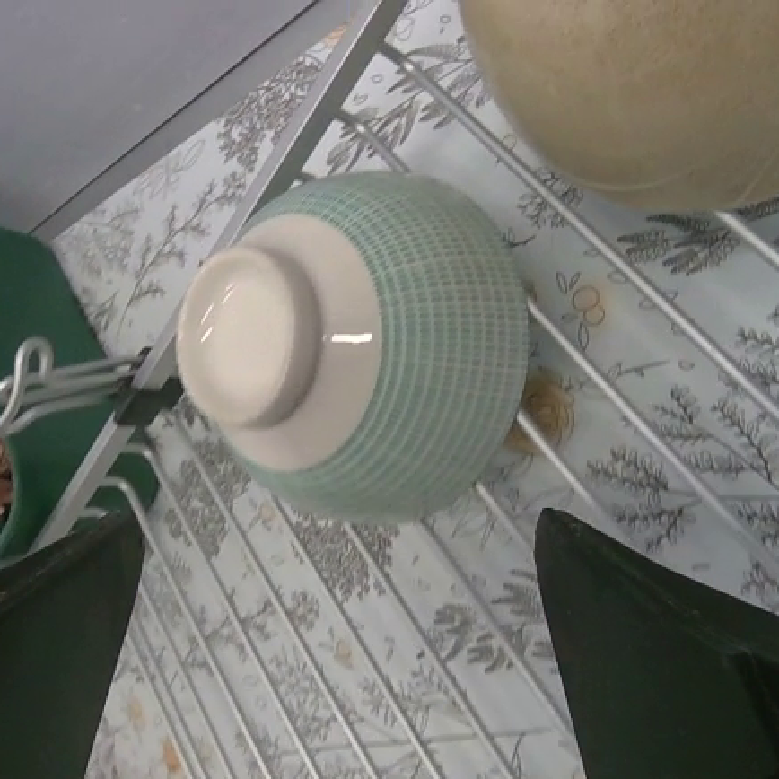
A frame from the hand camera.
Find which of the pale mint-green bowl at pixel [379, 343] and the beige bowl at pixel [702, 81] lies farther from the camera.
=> The pale mint-green bowl
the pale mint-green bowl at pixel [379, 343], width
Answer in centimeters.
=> 9.5 cm
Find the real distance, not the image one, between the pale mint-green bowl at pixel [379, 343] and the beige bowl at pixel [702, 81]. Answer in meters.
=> 0.085 m
